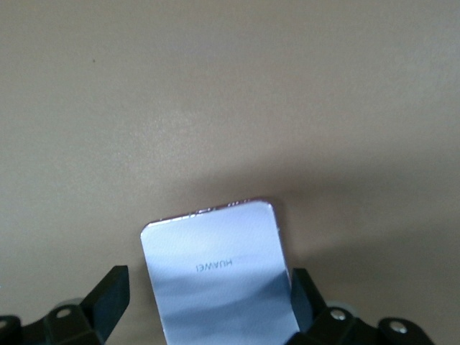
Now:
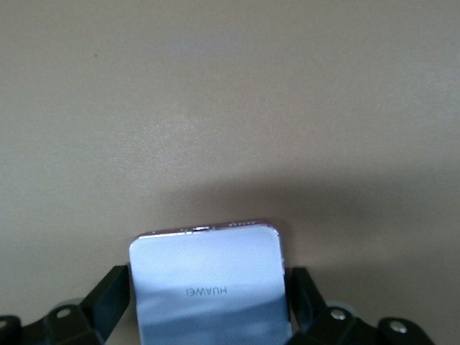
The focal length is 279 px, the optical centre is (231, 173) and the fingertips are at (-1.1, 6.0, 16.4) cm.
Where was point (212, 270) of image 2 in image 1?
[217, 246]
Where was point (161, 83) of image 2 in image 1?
[155, 82]
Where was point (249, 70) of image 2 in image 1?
[234, 65]
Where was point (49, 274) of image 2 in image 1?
[68, 262]
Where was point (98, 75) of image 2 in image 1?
[98, 79]
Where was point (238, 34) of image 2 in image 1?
[222, 32]
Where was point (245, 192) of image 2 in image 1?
[240, 176]
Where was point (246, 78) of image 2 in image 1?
[233, 72]
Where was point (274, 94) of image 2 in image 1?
[260, 85]
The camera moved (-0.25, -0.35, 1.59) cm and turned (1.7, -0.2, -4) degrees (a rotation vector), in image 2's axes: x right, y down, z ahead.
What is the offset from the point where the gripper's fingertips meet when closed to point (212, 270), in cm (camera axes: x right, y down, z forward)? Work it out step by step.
In image 1: (217, 246)
Lens distortion: small
With the camera's turn undone = (217, 246) rotated by (-1.7, 0.2, 4) degrees = (212, 254)
Disparity in y = 254 - 270 = -16 px
Pixels from centre = 254 - 173 = 81 px
Depth = (focal length * move down - pixels from centre * move ahead) / disparity = (279 * (-0.35) - 81 * 1.59) / (-16) = (-97.65 - 128.79) / (-16) = -226.44 / (-16) = 14.2 cm
Right of the camera = (x - centre x) * depth / focal length = (212 - 231) * 14.2 / 279 = -1.0 cm
Down from the camera = (y - centre y) * depth / focal length = (270 - 173) * 14.2 / 279 = 4.9 cm
From the fingertips = (right, down, depth) - fingertips = (-1.0, 4.9, 14.2) - (-1.1, 6.0, 16.4) = (0.1, -1.1, -2.2) cm
Between the fingers? maybe
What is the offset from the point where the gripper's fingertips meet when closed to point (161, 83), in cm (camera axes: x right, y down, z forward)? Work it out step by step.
In image 1: (155, 82)
Lens distortion: small
With the camera's turn undone = (155, 82) rotated by (-1.7, 0.2, 4) degrees = (163, 86)
Disparity in y = 86 - 83 = 3 px, too small to triangulate
Depth by eye ≈ 15.2 cm
Right of the camera = (x - centre x) * depth / focal length = (161 - 231) * 15.2 / 279 = -3.8 cm
Down from the camera = (y - centre y) * depth / focal length = (83 - 173) * 15.2 / 279 = -4.9 cm
From the fingertips = (right, down, depth) - fingertips = (-3.8, -4.9, 15.2) - (-1.1, 6.0, 16.4) = (-2.7, -10.9, -1.2) cm
Between the fingers? no
